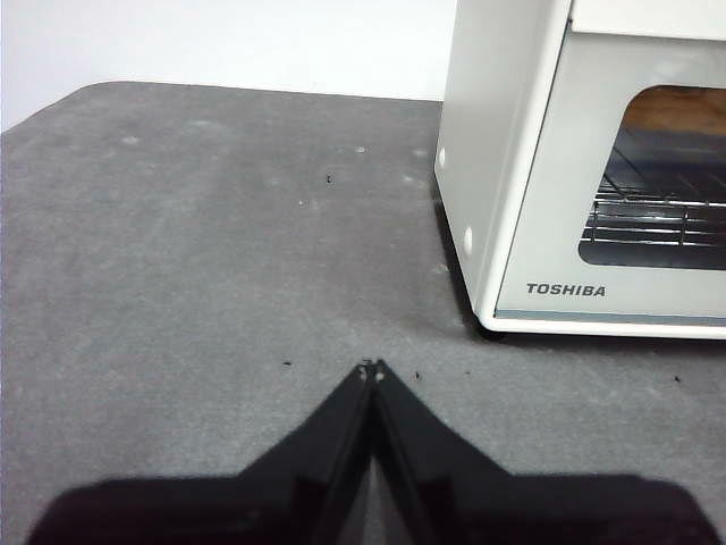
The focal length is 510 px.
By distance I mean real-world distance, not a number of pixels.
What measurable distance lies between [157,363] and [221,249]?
0.381ft

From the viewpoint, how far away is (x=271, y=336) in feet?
0.979

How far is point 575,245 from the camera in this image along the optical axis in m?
0.249

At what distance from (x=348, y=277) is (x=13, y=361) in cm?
19.5

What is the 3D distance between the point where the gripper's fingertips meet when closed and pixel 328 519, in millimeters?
51

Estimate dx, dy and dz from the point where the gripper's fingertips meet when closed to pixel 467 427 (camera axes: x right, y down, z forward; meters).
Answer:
(0.046, 0.046, 0.129)

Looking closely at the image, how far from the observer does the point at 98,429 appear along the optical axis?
240 millimetres

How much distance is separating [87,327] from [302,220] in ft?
0.570

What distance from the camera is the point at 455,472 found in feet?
0.255

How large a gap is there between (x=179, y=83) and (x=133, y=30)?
0.080 metres

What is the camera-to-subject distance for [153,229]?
386mm

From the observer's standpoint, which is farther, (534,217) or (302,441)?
(534,217)

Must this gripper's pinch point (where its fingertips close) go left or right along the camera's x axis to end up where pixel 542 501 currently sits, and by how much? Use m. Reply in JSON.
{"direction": "right", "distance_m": 0.017}

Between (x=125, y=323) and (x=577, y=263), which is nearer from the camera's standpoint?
(x=577, y=263)

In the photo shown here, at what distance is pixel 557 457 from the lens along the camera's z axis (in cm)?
24.2

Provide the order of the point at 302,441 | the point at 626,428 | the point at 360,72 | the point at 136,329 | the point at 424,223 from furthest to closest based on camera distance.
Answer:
the point at 360,72 > the point at 424,223 > the point at 136,329 > the point at 626,428 > the point at 302,441

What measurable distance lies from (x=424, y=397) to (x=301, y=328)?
0.086 meters

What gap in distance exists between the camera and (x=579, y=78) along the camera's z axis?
203 millimetres

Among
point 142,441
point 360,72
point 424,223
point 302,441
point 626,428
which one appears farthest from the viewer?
point 360,72

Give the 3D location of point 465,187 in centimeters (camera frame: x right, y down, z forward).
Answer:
(5.8, -5.3, 31.8)

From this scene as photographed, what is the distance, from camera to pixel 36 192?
423 mm

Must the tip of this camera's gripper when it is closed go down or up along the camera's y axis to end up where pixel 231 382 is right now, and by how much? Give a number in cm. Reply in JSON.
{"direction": "down", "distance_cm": 2.7}

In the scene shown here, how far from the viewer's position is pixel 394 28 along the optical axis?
65.4cm

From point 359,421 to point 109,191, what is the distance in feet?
1.345

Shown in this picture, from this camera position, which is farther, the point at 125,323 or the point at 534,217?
the point at 125,323

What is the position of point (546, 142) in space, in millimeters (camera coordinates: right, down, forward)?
(74, -55, 218)

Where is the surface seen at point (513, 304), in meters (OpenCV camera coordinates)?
(0.074, 0.017, 0.269)
